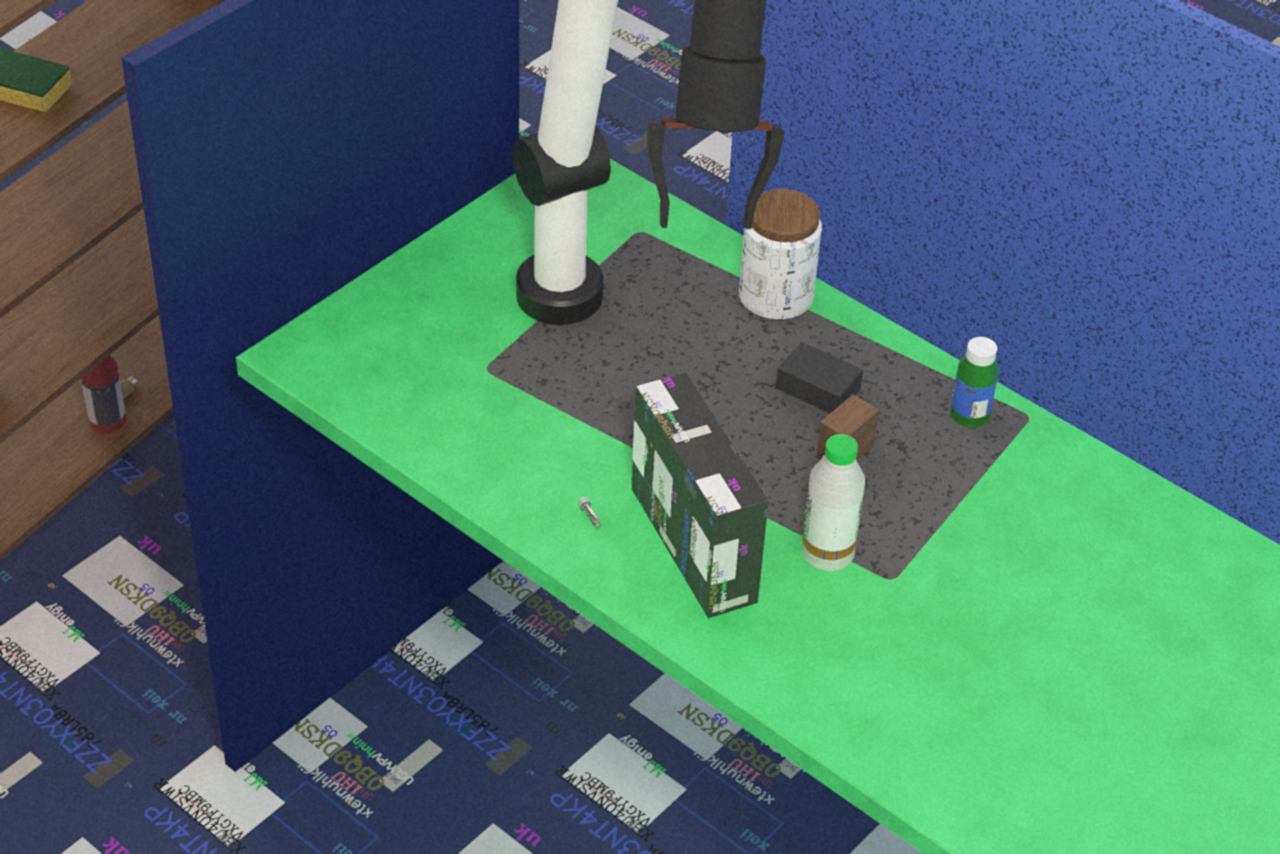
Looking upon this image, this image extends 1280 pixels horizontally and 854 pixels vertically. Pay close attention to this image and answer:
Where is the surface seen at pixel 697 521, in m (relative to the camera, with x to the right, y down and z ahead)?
(0.055, 0.090, 2.245)

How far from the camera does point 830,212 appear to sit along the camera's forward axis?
10.174 ft

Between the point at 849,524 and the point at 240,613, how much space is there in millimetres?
980

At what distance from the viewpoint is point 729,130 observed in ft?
7.072

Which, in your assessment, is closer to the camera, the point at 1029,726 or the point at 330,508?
the point at 1029,726

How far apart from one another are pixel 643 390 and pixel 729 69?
34.5cm

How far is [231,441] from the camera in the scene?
109.04 inches

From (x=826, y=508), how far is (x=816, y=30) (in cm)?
87.3

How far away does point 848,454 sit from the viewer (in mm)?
2249

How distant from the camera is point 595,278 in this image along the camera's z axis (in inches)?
102.05

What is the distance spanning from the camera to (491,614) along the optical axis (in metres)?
3.357

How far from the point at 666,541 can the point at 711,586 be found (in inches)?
4.22

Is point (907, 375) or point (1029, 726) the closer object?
point (1029, 726)

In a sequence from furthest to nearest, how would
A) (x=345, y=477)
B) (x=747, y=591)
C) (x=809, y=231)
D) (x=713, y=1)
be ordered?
1. (x=345, y=477)
2. (x=809, y=231)
3. (x=747, y=591)
4. (x=713, y=1)

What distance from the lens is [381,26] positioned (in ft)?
8.541

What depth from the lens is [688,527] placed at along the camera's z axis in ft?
7.462

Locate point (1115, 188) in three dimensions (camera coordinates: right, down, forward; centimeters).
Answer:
(55.4, -27.8, 274.3)
